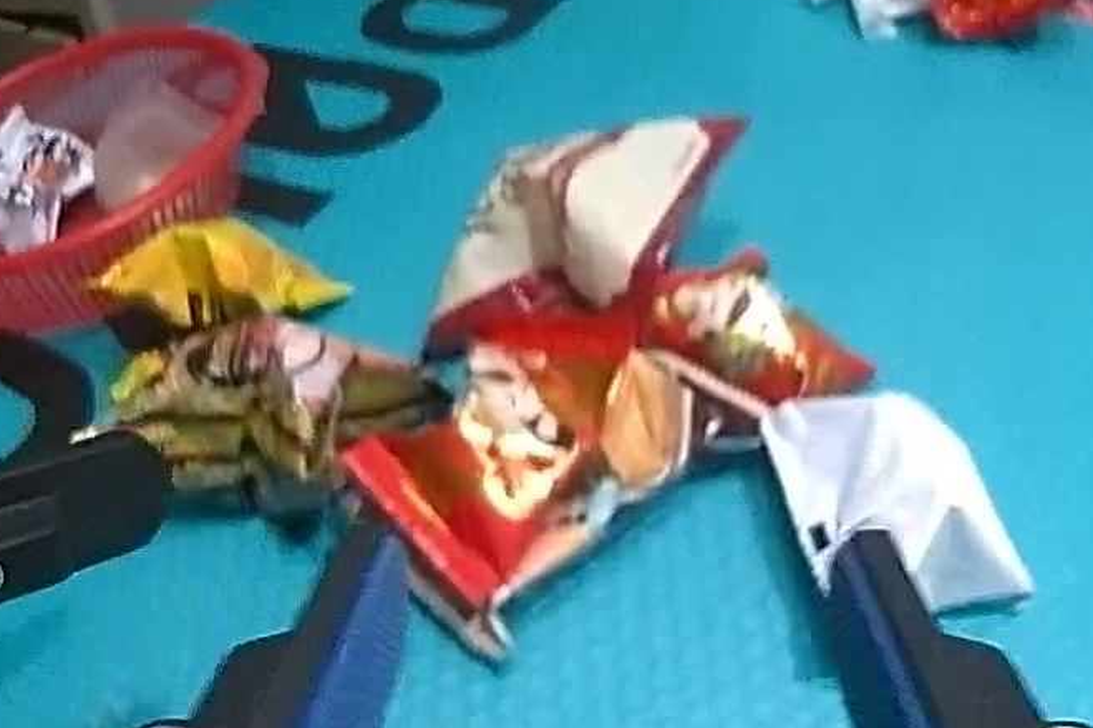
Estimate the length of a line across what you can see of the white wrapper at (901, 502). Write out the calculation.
Physical size ~ 4.7 cm
Edges: (803, 552), (975, 466)
Size in the image = sqrt((975 - 803)**2 + (552 - 466)**2) = 192 px
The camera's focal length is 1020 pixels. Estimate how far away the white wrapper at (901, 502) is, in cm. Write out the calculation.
Depth = focal length * physical size / size in the image = 1020 * 4.7 / 192 = 25.0 cm
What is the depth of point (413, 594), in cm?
26.3
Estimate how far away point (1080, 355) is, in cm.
30.2
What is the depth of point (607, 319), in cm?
29.8
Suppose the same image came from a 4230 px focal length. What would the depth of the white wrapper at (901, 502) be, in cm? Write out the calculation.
Depth = focal length * physical size / size in the image = 4230 * 4.7 / 192 = 103.5 cm
